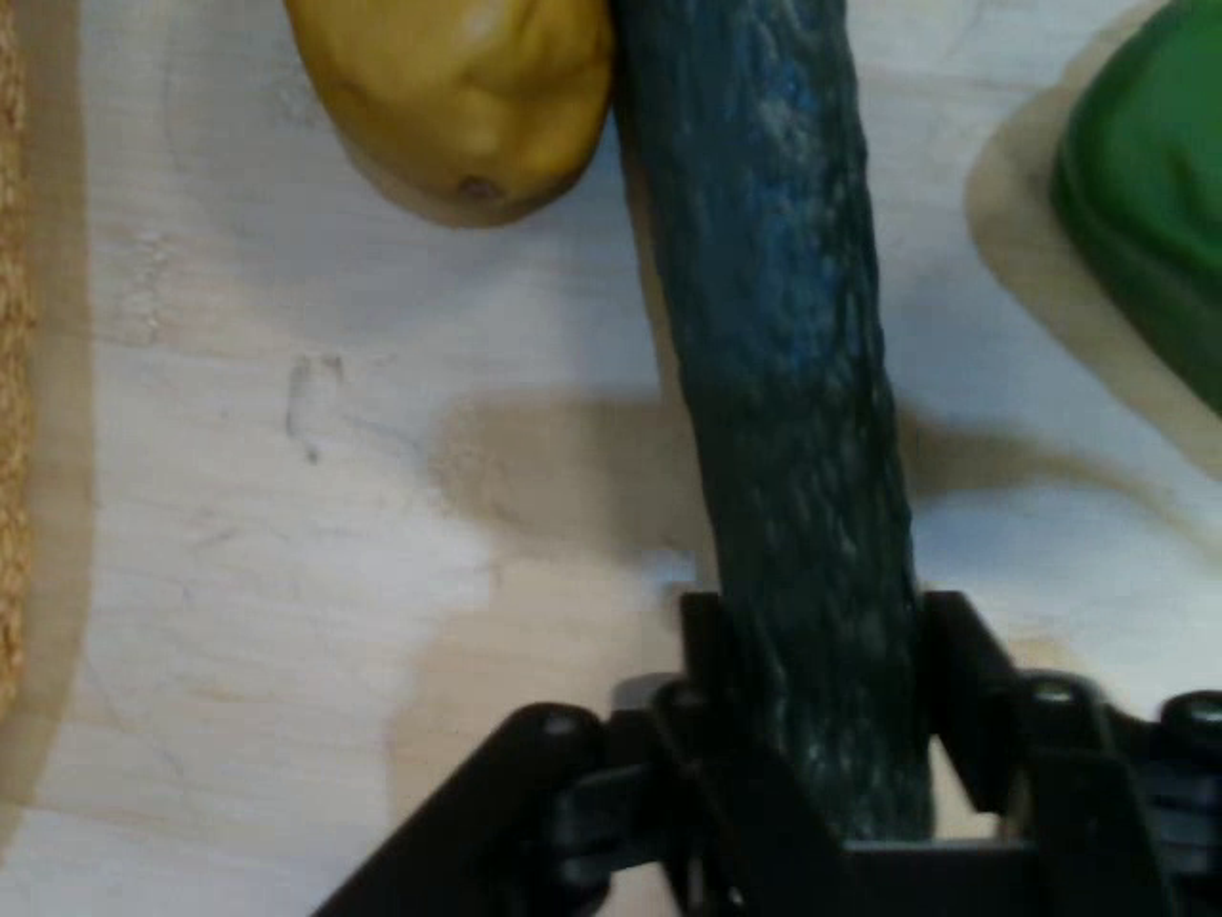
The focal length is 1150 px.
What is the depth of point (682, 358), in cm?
19.2
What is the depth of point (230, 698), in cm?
23.2
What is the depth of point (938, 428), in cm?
21.6
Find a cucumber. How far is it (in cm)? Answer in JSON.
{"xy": [739, 115], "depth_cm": 17.9}
